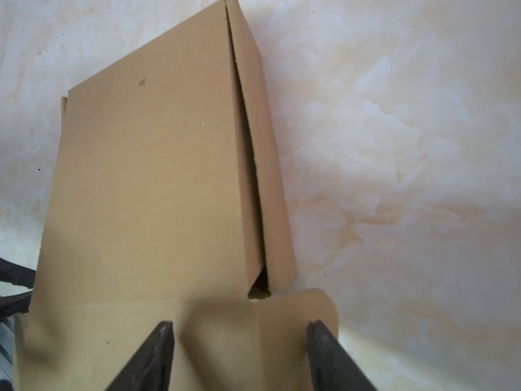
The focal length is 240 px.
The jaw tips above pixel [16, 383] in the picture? yes
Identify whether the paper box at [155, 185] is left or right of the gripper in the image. left
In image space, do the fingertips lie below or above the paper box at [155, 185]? below
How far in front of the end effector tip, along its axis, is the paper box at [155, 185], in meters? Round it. 0.05 m
